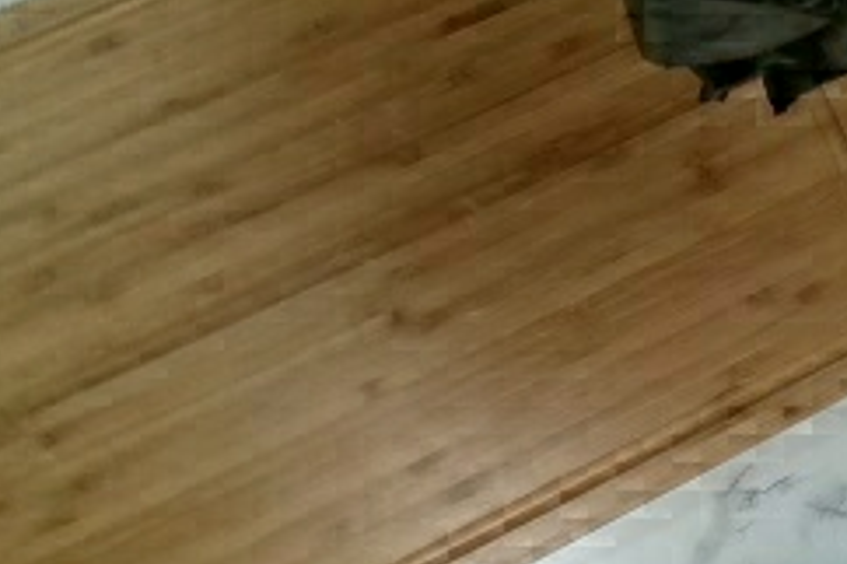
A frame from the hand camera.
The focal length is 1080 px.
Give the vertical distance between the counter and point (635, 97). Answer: 19 mm.
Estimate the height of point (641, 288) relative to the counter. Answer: 19 mm.
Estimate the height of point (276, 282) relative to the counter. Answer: 17 mm.
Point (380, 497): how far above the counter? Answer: 16 mm.
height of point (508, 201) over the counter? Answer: 19 mm.
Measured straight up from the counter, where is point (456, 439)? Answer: 17 mm.
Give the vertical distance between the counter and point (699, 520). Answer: 0 mm.
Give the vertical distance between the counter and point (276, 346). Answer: 17 mm.
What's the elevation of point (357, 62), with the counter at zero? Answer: 17 mm.
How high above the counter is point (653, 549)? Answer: 0 mm.
